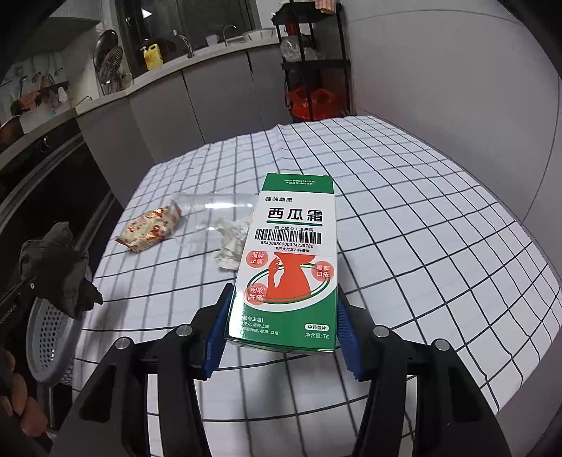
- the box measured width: 50 mm
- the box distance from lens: 97 mm
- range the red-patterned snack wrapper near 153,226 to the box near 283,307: 267 mm
